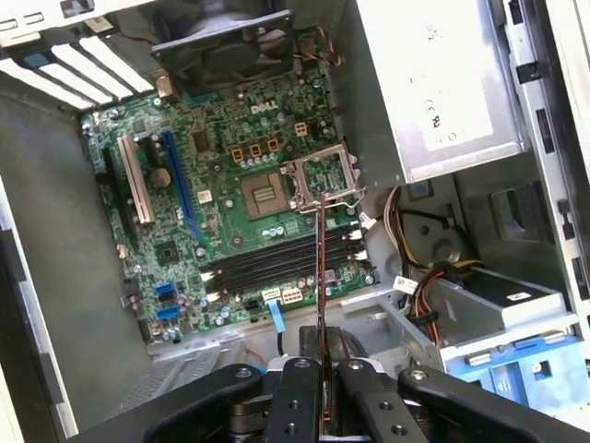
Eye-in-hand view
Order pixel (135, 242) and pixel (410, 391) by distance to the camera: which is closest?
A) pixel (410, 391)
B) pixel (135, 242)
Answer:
A
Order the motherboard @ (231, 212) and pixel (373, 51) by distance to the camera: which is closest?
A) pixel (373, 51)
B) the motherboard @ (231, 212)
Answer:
A
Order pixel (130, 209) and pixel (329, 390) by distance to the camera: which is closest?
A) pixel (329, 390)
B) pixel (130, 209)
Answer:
A
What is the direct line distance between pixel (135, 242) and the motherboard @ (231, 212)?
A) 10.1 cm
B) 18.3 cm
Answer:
A
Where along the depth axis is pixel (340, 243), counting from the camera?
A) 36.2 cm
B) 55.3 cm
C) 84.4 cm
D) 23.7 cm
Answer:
A
